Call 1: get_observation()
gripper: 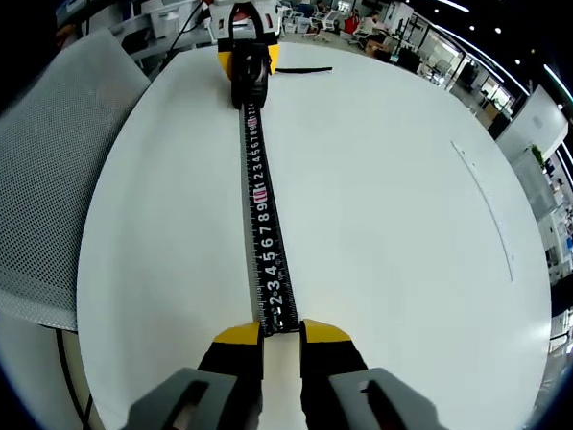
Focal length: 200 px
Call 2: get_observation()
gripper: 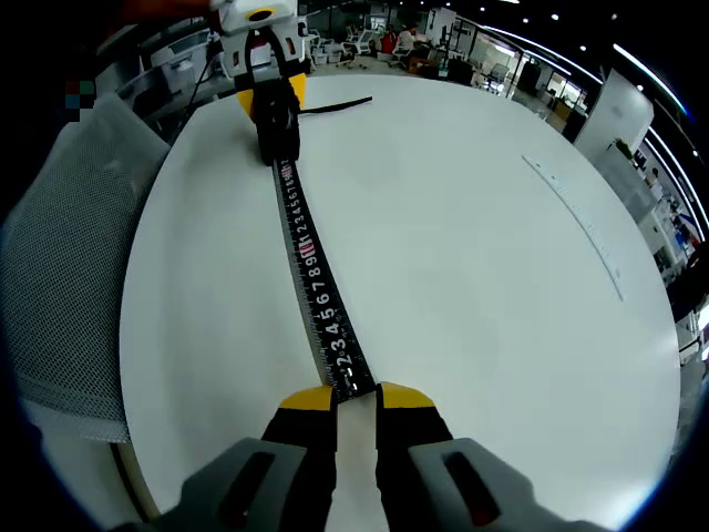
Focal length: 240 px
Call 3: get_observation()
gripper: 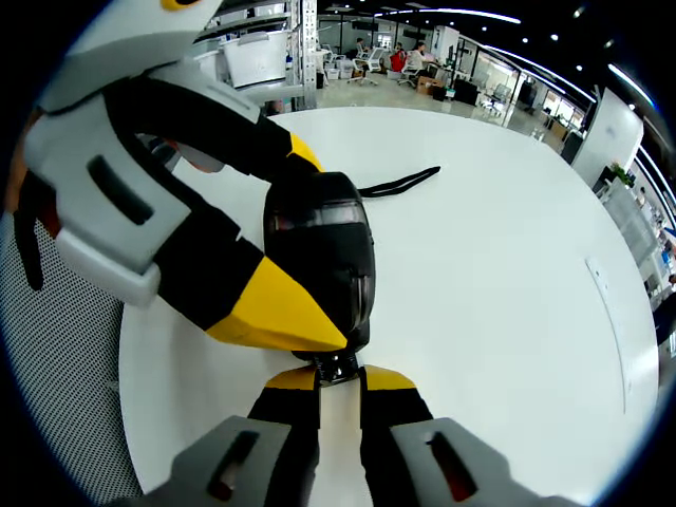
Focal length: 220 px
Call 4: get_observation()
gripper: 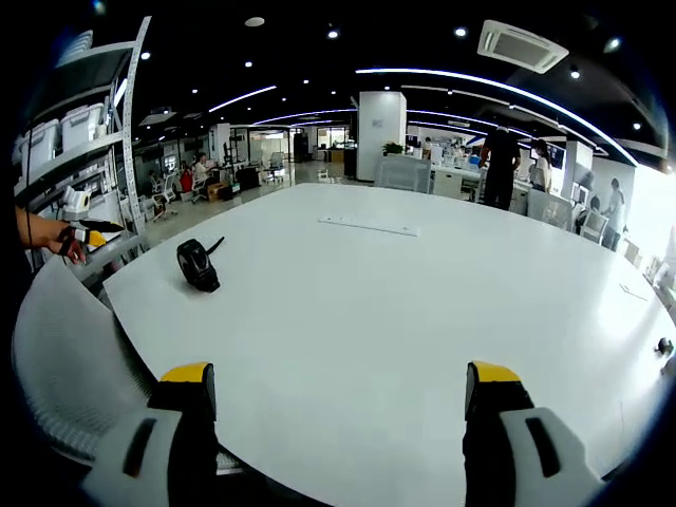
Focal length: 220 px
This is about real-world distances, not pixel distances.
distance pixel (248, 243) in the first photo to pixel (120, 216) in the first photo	0.128 metres
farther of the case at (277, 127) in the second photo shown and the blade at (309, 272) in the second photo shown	The case
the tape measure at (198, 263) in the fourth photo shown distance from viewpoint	0.344 metres
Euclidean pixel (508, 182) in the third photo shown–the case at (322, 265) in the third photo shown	0.342 metres
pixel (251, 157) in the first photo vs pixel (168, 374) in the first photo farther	Pixel (251, 157) in the first photo
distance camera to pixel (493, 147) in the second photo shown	0.295 metres
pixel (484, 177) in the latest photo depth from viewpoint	2.439 metres
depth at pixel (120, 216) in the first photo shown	0.143 metres
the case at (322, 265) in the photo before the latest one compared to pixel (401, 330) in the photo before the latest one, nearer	The case at (322, 265) in the photo before the latest one
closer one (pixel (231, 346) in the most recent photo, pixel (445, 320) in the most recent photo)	Pixel (231, 346) in the most recent photo
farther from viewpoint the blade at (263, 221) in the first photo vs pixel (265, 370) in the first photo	The blade at (263, 221) in the first photo
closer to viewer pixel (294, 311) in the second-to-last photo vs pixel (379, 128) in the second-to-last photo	Pixel (294, 311) in the second-to-last photo
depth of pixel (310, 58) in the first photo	0.372 metres
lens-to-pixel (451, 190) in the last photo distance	2.678 metres
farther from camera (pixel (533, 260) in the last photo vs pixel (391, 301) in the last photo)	Pixel (533, 260) in the last photo
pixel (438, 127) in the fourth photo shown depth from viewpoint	5.370 metres
